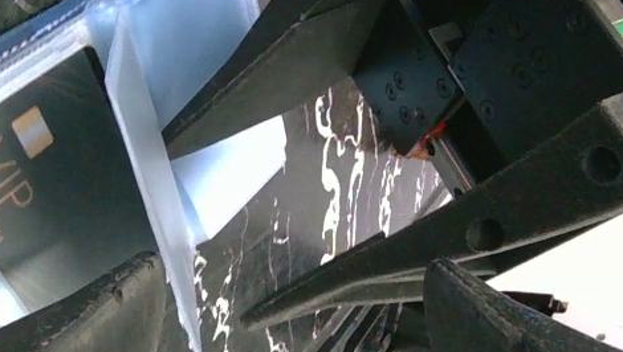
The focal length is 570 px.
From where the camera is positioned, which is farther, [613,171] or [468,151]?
[468,151]

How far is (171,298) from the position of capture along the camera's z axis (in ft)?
0.737

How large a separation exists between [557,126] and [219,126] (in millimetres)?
102

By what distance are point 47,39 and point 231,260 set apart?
0.446 ft

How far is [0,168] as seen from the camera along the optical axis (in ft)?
0.483

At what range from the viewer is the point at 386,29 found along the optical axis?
0.600 feet

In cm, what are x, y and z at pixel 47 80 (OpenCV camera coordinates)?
(-7.2, -2.6, 15.6)

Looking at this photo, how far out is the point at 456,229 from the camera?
14.4 cm

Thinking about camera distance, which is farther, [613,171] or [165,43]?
[165,43]

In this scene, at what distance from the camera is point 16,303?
157 millimetres

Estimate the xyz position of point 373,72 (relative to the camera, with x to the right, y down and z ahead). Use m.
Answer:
(0.021, -0.036, 0.201)

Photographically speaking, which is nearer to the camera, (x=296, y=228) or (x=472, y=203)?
(x=472, y=203)

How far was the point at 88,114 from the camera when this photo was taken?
0.171 metres

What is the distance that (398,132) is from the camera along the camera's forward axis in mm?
206

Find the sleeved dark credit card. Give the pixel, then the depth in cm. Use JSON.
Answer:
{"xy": [35, 192], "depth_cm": 15.8}

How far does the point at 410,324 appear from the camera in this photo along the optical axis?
19.65 inches

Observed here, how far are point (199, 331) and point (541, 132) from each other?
0.166 metres

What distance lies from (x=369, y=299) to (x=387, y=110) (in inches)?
2.66
